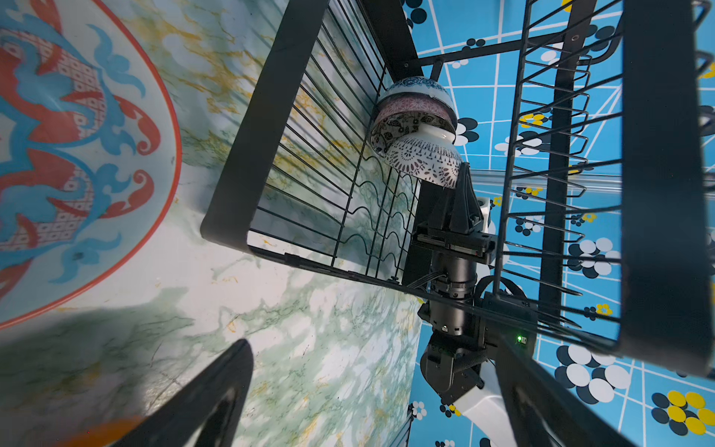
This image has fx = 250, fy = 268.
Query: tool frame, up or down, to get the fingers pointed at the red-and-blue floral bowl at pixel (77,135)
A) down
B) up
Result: B
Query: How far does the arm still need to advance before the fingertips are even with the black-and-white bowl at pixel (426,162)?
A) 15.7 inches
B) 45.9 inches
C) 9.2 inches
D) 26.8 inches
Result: C
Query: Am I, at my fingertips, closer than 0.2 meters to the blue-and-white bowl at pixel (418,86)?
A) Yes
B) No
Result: B
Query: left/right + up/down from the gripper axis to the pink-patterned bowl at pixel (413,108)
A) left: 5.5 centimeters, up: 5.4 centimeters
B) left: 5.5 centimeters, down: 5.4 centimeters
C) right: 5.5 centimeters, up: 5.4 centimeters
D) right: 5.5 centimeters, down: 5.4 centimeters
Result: C
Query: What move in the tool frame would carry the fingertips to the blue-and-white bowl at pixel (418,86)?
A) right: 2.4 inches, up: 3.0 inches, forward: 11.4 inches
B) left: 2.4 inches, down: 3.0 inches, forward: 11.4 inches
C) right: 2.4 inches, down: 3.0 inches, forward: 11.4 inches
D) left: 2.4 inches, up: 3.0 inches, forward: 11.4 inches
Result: A
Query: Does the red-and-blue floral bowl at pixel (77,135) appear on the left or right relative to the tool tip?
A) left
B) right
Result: A
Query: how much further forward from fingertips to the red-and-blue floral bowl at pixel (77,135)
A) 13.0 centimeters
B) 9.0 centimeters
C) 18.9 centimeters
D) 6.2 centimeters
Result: D
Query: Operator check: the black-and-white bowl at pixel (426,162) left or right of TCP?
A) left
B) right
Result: B
